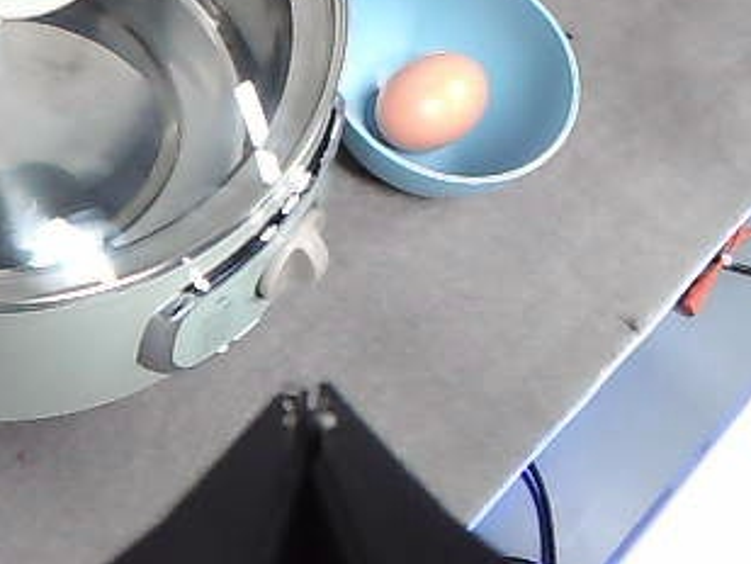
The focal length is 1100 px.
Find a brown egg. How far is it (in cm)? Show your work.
Position in the image: (431, 100)
Edge pixels: (377, 102), (487, 102)
Size in the image = 487 − 377 = 110 px
True size ≈ 5.2 cm
Depth = focal length × true size ÷ size in the image = 1100 × 5.2 ÷ 110 = 52.0 cm
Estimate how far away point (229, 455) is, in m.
0.109
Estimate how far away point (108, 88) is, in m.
0.477
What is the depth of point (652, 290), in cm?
52.4
